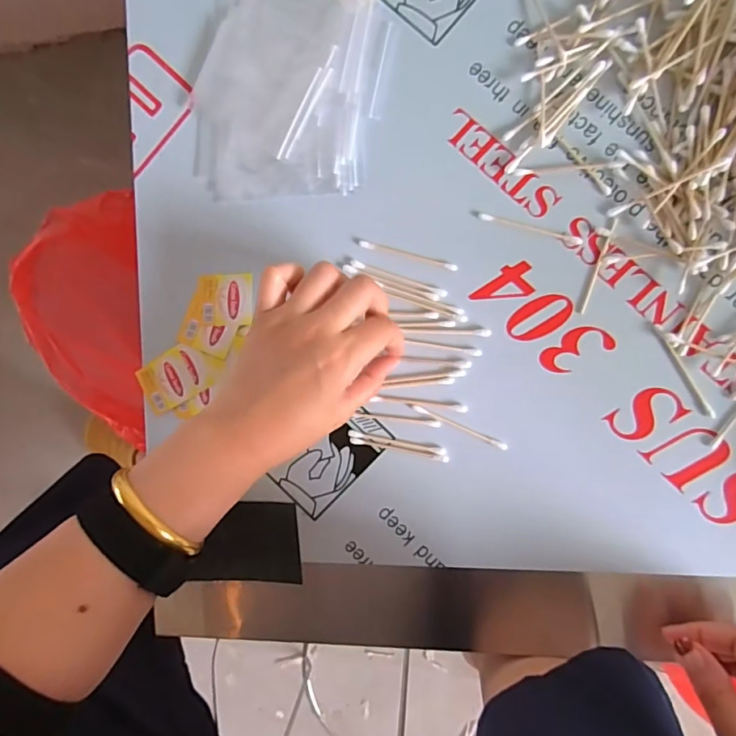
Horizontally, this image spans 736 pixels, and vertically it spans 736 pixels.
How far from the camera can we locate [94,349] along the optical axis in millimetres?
646

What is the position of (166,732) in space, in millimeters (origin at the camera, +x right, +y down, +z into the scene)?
(-178, 321, 436)

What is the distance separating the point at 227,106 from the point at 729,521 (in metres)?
0.462

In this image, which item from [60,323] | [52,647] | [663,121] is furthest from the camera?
[60,323]

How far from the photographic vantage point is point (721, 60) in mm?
318

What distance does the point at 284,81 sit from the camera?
35.9 cm

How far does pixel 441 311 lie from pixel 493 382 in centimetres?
6.3

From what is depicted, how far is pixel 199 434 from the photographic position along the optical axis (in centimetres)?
29.0

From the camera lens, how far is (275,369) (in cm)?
29.1

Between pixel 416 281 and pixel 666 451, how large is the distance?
0.208 meters

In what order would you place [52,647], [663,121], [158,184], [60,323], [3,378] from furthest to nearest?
[3,378]
[60,323]
[158,184]
[663,121]
[52,647]

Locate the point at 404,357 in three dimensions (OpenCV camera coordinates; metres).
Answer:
(0.027, -0.008, 0.358)

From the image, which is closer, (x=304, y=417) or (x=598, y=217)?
(x=304, y=417)

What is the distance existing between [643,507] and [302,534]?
0.244 meters

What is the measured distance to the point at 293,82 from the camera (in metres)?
0.358

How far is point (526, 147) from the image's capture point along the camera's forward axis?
340 mm

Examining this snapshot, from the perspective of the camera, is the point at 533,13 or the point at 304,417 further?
the point at 533,13

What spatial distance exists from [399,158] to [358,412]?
0.614 ft

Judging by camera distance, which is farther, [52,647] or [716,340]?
[716,340]

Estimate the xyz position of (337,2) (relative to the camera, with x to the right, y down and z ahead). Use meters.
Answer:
(-0.022, -0.261, 0.353)

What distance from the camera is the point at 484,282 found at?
35.1 cm

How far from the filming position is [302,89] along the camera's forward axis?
35.6cm

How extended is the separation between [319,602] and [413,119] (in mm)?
467
